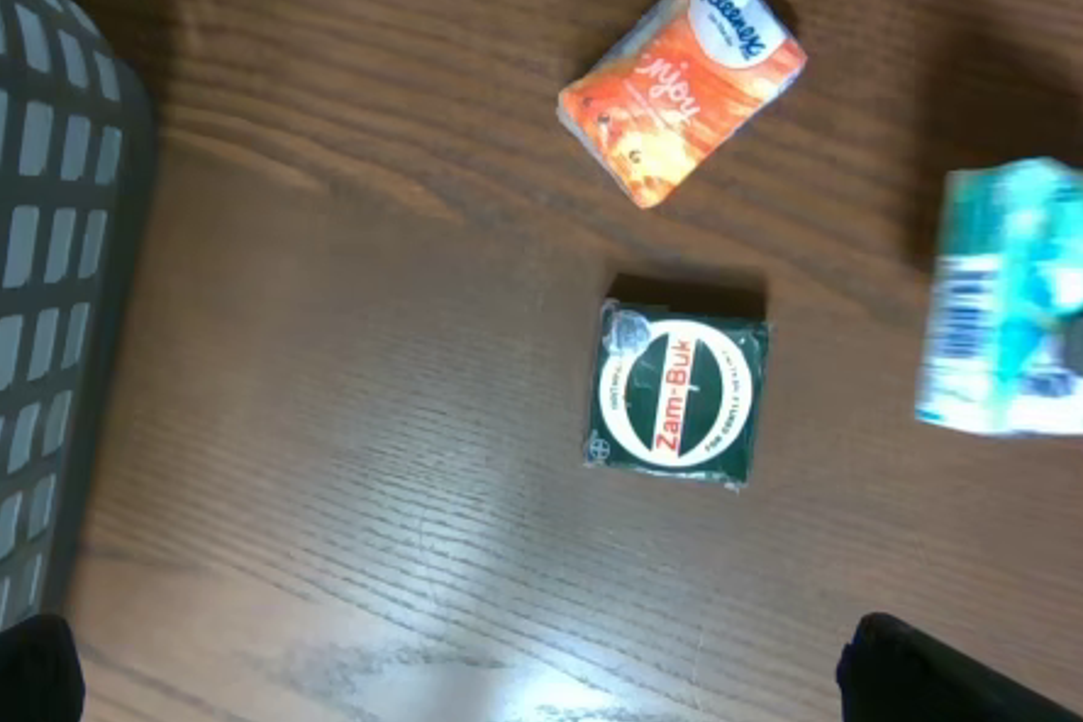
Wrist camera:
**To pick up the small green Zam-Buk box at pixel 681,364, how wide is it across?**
About 6.0 cm across.

